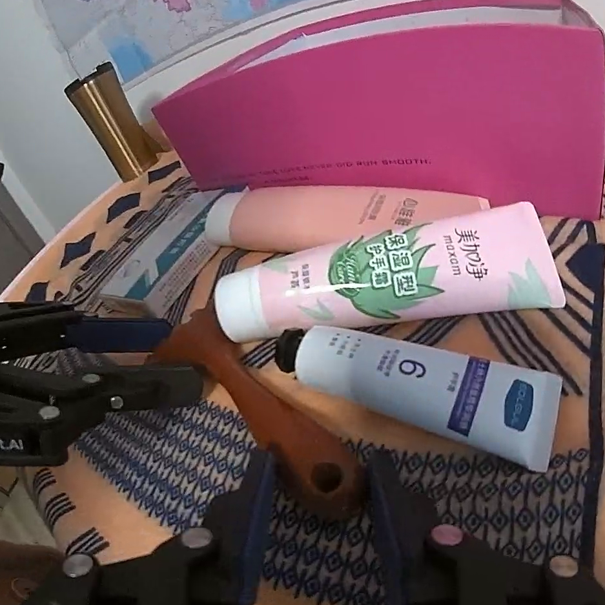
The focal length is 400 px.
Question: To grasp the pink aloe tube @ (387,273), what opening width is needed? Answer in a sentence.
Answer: The span of the pink aloe tube @ (387,273) from edge to edge is 0.038 meters.

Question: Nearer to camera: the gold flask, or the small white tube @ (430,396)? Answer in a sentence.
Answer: Of the gold flask and the small white tube @ (430,396), the lower depth value goes to the small white tube.

